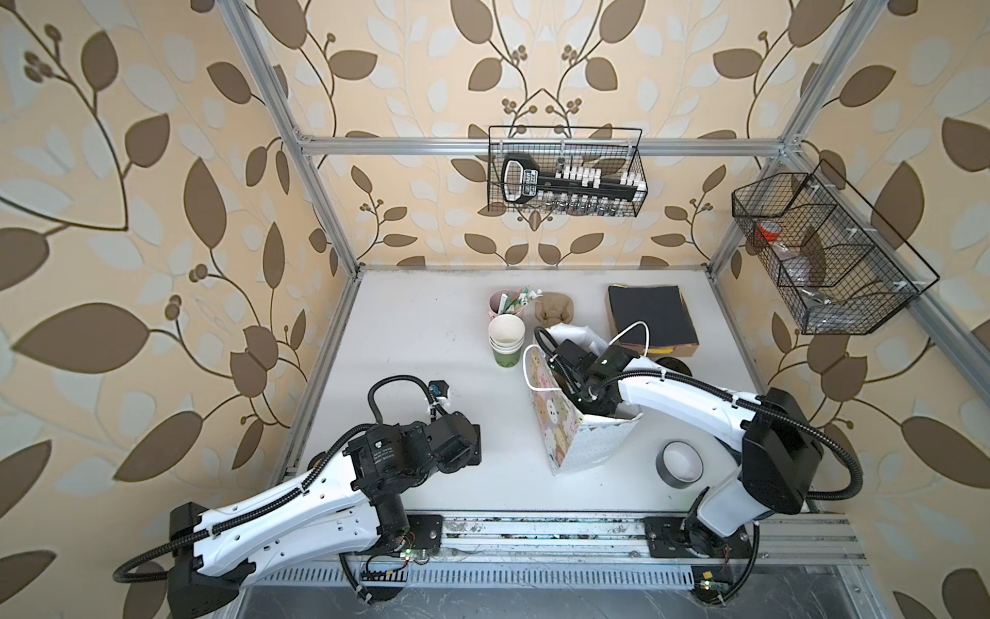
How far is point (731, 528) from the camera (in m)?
0.603
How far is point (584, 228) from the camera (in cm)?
114.6
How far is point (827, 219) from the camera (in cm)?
78.0
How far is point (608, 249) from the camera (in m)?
1.206
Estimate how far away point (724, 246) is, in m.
1.172
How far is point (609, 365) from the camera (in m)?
0.596
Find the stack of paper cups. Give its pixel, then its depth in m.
(506, 334), 0.967 m
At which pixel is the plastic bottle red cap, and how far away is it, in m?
(791, 256), 0.703 m
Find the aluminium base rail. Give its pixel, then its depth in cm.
(630, 532), 76.9 cm
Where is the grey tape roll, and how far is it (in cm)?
(662, 473), 80.8 cm
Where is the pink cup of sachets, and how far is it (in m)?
(501, 301), 0.900 m
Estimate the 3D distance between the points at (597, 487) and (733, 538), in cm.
26.8
